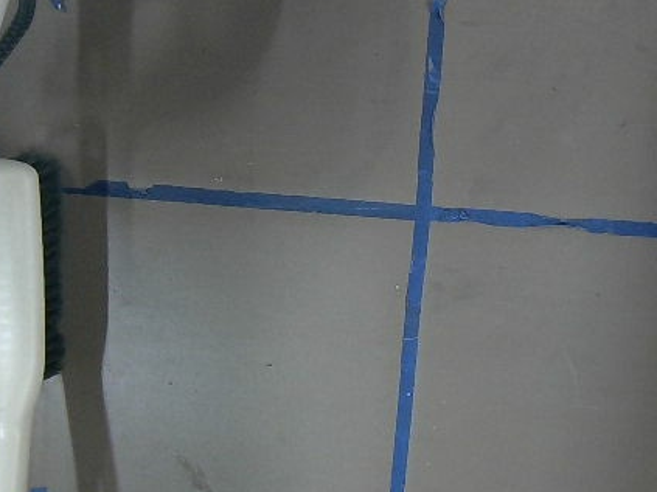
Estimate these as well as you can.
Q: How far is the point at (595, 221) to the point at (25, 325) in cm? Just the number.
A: 35.8
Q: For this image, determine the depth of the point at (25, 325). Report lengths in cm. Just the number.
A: 43.5
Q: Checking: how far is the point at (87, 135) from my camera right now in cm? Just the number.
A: 47.9
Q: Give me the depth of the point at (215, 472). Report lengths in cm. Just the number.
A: 49.7
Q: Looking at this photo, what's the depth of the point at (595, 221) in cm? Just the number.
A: 46.4
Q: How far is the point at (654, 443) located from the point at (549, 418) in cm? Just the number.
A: 7.6
